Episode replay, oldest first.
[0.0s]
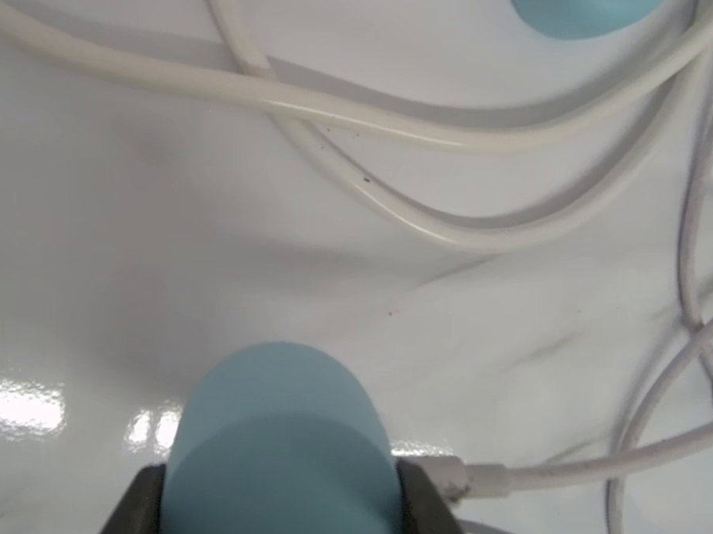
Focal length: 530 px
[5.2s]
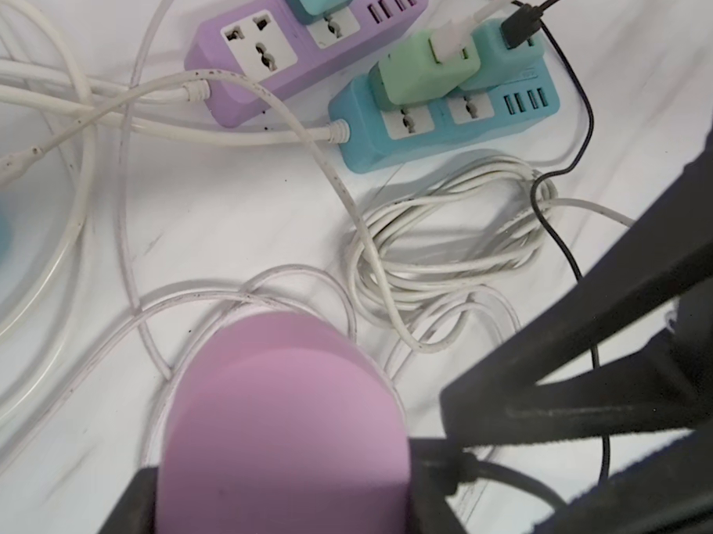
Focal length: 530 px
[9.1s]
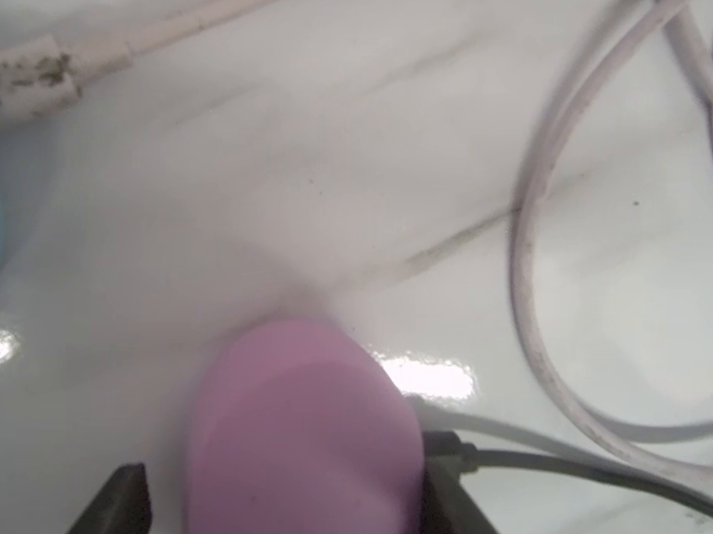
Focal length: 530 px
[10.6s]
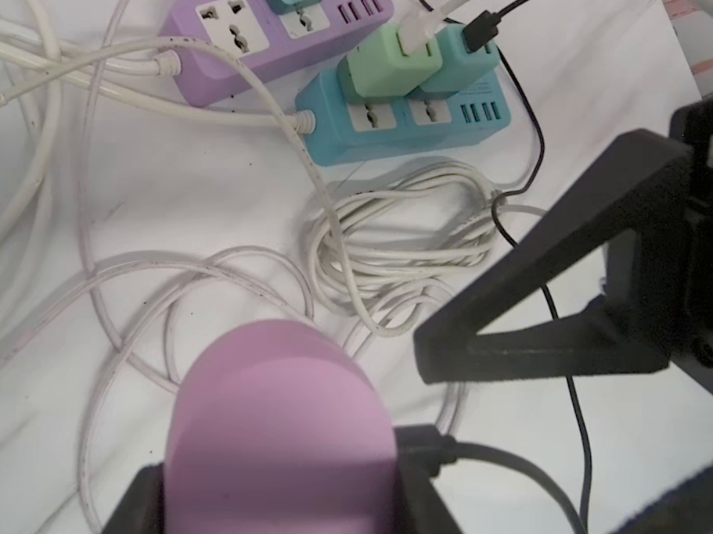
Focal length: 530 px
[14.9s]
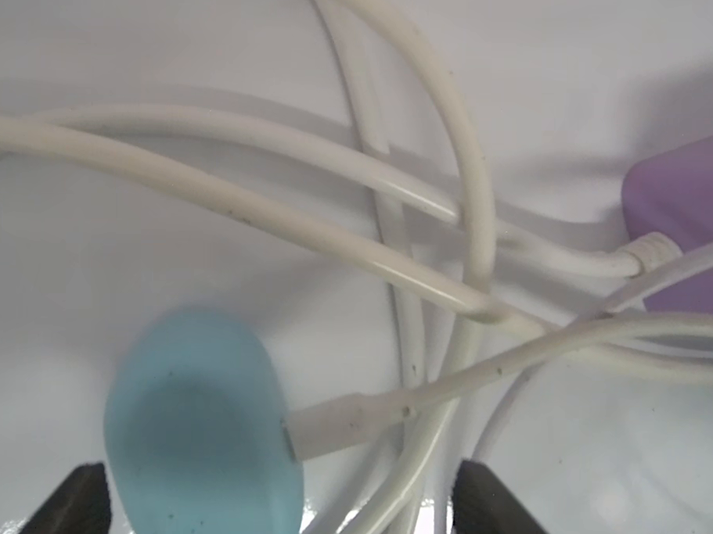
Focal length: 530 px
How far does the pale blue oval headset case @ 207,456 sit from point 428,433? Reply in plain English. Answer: Around 64 mm.
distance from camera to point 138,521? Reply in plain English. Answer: Looks like 109 mm.
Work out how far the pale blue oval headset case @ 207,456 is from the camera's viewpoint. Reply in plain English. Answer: Depth: 112 mm.
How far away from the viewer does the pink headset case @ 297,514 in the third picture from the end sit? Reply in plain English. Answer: The camera is 85 mm from the pink headset case @ 297,514 in the third picture from the end.
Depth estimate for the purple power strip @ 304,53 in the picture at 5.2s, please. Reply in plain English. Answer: Around 285 mm.
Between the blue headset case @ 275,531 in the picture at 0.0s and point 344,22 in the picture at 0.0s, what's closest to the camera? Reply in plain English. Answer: The blue headset case @ 275,531 in the picture at 0.0s is nearer.
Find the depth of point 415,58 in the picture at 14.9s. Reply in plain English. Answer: 132 mm.
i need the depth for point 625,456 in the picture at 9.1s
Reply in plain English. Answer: I'd estimate 142 mm.
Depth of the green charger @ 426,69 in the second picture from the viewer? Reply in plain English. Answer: Somewhere near 263 mm.
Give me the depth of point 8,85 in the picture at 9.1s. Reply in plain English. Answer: Approximately 71 mm.
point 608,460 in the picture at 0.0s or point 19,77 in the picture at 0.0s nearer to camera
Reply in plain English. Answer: point 19,77 in the picture at 0.0s
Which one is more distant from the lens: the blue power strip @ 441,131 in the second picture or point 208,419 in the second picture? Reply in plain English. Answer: I'd go with the blue power strip @ 441,131 in the second picture.
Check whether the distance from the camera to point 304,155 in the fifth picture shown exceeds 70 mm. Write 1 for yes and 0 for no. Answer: 1
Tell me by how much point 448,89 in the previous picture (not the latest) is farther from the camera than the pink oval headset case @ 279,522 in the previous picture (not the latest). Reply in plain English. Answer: 245 mm farther.
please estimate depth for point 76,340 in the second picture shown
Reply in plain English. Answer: 235 mm or so.
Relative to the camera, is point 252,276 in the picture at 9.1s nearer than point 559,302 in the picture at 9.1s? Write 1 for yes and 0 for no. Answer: 1
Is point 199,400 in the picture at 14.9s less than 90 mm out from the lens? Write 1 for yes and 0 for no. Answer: 0
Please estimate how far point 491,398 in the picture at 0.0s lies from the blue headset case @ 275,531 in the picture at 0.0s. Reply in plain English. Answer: Best guess: 110 mm.
